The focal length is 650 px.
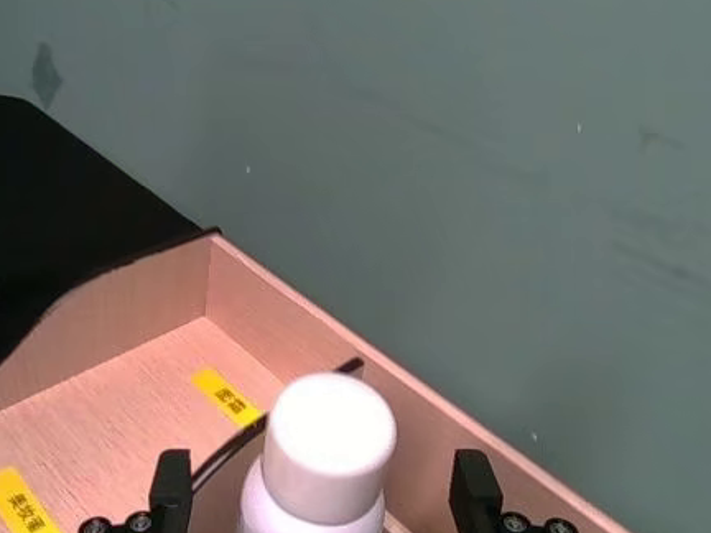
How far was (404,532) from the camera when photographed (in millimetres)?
227

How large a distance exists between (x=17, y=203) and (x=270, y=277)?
368 millimetres

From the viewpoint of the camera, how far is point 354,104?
435 mm

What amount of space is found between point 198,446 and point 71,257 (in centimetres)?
29.4

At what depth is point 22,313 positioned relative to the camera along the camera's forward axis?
0.447m

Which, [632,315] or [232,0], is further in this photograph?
[232,0]

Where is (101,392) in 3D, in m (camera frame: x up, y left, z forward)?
(-0.060, 0.121, 0.299)

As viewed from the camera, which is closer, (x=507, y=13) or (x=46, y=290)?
(x=507, y=13)

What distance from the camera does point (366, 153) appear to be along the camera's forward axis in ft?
1.453

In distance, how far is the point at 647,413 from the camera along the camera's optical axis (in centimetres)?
38.0

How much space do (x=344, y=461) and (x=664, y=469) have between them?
0.289 meters

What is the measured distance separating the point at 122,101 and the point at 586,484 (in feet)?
1.685

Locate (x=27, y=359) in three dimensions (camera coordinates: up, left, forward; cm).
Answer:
(-4.2, 14.6, 27.6)

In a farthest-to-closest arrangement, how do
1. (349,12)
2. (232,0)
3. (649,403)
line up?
(232,0) → (349,12) → (649,403)

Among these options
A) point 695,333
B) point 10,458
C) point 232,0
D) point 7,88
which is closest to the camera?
point 10,458

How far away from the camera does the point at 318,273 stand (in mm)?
515

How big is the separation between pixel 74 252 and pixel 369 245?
247 millimetres

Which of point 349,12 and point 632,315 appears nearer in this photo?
point 632,315

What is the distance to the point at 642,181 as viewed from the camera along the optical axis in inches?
13.31

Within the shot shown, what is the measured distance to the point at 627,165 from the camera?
1.116ft

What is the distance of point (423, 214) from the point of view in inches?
16.94

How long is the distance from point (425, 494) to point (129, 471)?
5.06 inches

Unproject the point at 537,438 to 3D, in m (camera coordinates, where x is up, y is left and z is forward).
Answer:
(-0.112, -0.117, 0.435)
